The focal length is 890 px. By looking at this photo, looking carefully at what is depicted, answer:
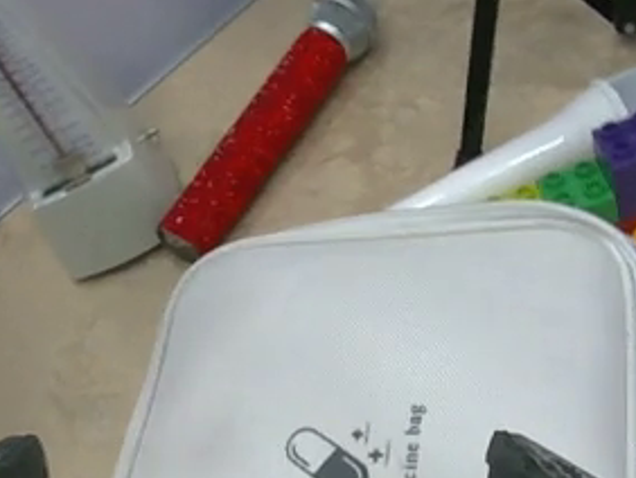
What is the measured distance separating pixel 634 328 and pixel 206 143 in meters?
0.393

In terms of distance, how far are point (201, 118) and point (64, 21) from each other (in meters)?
0.150

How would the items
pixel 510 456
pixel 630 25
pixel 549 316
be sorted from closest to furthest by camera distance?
pixel 510 456 → pixel 549 316 → pixel 630 25

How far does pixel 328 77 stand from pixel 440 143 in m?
0.098

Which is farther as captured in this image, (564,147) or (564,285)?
(564,147)

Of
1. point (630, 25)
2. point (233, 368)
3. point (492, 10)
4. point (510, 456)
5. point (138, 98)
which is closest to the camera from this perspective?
point (510, 456)

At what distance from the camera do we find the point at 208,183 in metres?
0.584

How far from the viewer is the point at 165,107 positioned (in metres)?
0.718

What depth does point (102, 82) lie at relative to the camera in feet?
1.966

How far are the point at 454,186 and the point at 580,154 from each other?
70mm

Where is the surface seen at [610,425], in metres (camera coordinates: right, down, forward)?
(0.108, 0.069, 0.329)

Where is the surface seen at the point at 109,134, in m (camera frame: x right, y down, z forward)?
(-0.135, -0.067, 0.576)

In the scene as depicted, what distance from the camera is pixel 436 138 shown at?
1.937 ft

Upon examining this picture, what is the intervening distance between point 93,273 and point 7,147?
0.340ft

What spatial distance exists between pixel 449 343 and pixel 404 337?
0.066 feet

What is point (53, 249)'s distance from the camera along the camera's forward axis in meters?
0.609

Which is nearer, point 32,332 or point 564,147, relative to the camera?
point 564,147

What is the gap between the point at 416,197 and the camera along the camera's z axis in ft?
1.696

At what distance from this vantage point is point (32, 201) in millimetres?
582

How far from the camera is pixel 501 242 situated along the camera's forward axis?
40.0 cm

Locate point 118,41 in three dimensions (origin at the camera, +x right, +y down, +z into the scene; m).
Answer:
(-0.170, -0.166, 0.770)

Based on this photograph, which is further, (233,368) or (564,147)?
(564,147)

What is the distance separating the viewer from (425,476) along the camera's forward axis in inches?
13.33
